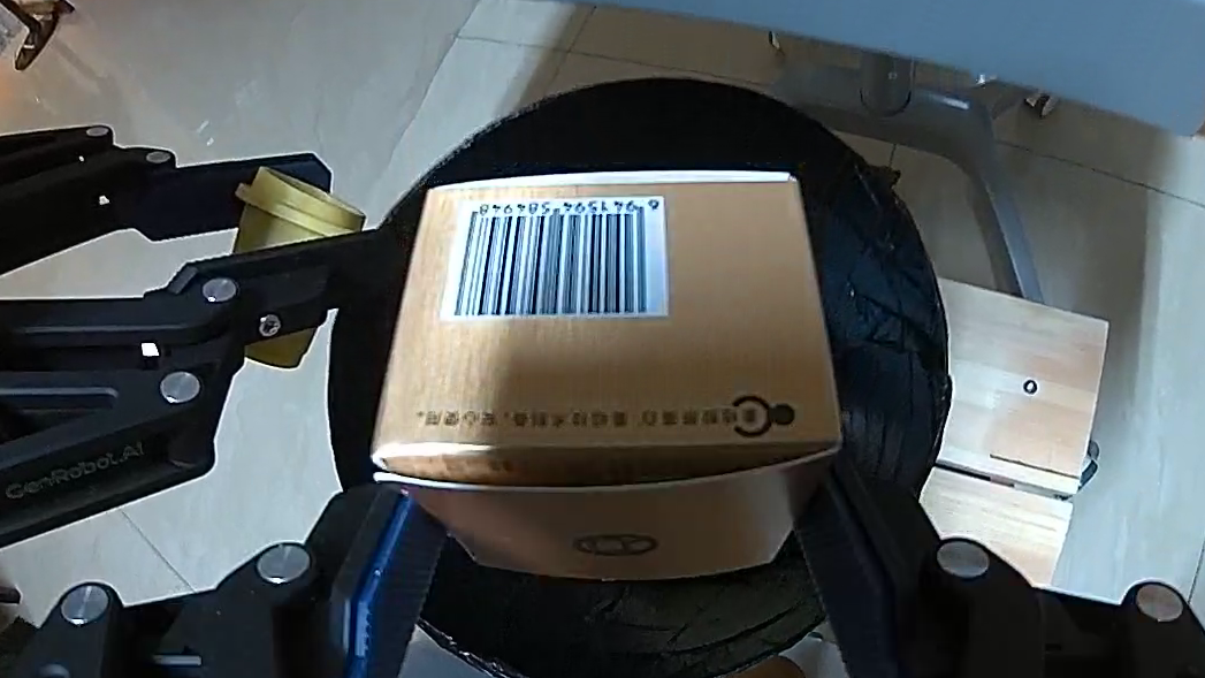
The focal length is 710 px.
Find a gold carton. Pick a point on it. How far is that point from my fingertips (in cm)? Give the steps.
Where the fingertips would meet: pixel (629, 450), depth ≈ 12.9 cm
Gold carton: pixel (602, 357), depth ≈ 8.6 cm
Ahead = object depth - fingertip depth = 8.6 - 12.9 = -4.3 cm
Right of the fingertips ≈ -0.4 cm
Down from the fingertips ≈ -2.4 cm
Distance = sqrt(ahead^2 + right^2 + down^2) = sqrt((-4.3)^2 + (-0.4)^2 + (-2.4)^2) = 4.9 cm
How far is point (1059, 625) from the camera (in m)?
0.064
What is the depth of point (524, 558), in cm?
10.9
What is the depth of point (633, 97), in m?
0.283
